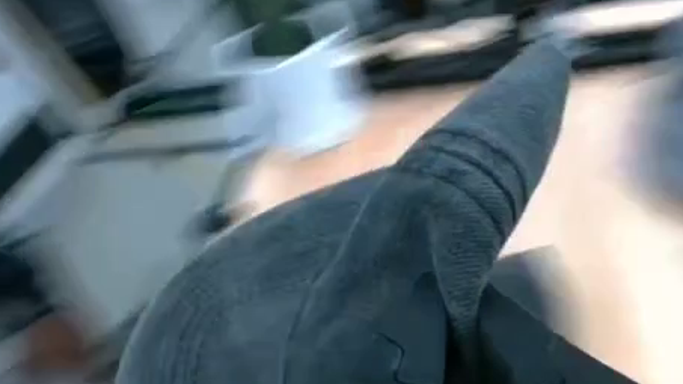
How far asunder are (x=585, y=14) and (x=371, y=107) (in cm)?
32.9

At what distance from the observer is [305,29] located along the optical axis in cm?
59.7

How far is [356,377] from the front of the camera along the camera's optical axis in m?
0.062

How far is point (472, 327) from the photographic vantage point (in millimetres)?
79

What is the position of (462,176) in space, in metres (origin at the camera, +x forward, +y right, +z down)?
(0.097, 0.025, -0.003)

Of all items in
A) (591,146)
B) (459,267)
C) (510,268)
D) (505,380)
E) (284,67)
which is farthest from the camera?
(284,67)

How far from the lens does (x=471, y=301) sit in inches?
3.29

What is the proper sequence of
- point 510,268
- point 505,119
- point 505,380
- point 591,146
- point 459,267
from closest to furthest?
point 505,380
point 459,267
point 505,119
point 510,268
point 591,146

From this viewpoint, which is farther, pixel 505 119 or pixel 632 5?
pixel 632 5

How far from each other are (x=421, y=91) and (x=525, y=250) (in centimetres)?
31.7

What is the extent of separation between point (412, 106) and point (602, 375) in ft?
2.050

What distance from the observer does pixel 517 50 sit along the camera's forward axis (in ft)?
2.149

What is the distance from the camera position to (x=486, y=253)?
91 mm

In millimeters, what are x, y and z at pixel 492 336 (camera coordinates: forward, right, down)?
(71, 23, 22)

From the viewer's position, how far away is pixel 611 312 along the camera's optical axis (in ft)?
1.205

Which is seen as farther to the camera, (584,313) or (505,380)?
(584,313)

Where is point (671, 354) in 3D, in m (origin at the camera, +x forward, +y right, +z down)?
(0.329, 0.244, 0.120)

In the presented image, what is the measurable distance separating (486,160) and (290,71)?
518 millimetres

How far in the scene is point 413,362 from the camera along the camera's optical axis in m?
0.064

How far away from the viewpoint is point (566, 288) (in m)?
0.397

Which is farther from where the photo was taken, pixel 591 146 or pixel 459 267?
pixel 591 146

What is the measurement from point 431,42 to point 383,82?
0.335 feet
